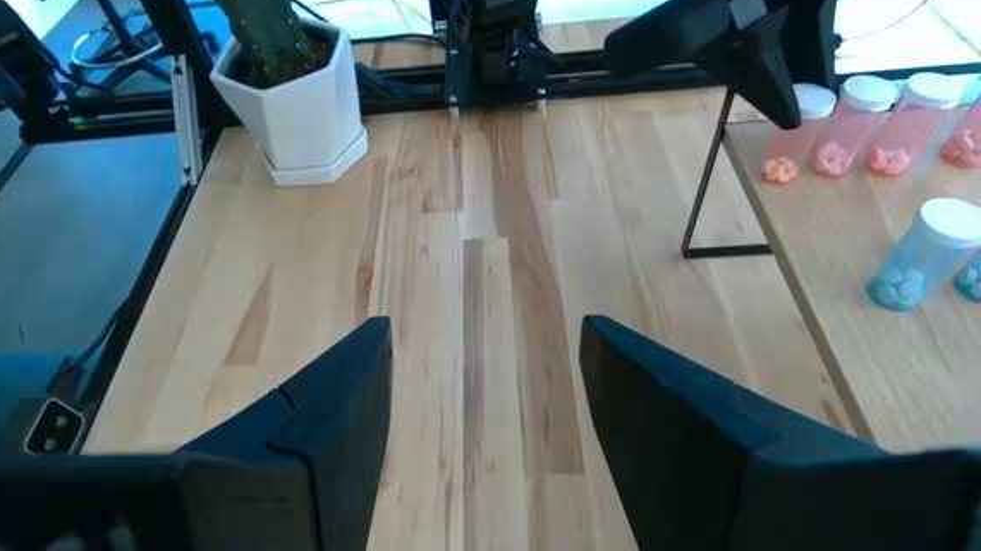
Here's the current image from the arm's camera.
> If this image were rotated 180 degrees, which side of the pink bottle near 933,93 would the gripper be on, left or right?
Right
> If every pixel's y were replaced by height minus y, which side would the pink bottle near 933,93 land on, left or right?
Right
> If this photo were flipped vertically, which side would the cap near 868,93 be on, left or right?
Right
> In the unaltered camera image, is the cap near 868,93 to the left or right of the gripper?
Right
